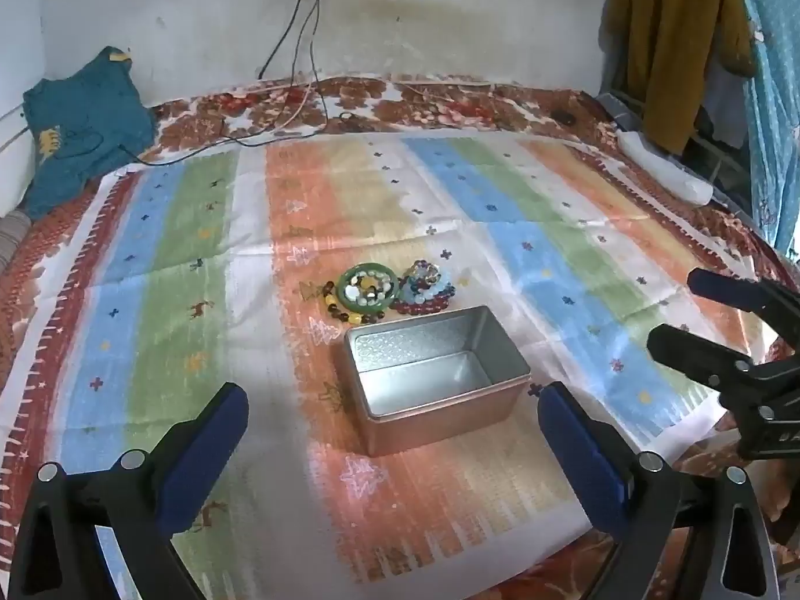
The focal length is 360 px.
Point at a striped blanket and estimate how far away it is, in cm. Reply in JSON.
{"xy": [191, 278], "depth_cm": 41.0}
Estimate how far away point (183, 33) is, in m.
0.732
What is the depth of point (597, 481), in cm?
6.8
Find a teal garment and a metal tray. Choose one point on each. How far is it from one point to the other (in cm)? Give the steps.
Teal garment: at (111, 128), depth ≈ 64.1 cm
Metal tray: at (433, 377), depth ≈ 34.4 cm
Gap across the image ≈ 92.1 cm
Depth gap = 64.1 − 34.4 = 29.7 cm
Total distance = √(gap across the image² + depth gap²) = √(92.1² + 29.7²) = 96.8 cm
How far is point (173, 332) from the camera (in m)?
0.349
